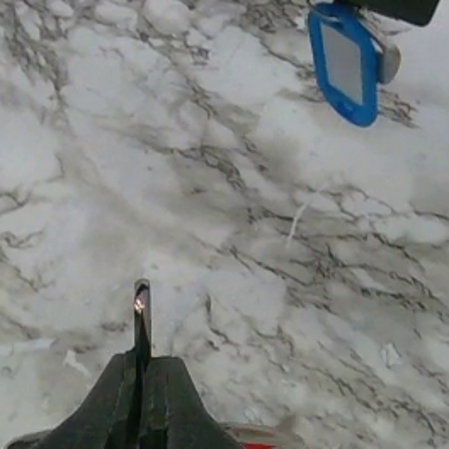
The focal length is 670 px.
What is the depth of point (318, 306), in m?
0.318
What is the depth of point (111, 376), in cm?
12.6
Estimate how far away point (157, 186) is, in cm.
36.6
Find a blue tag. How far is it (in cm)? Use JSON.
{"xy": [346, 56], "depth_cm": 17.4}
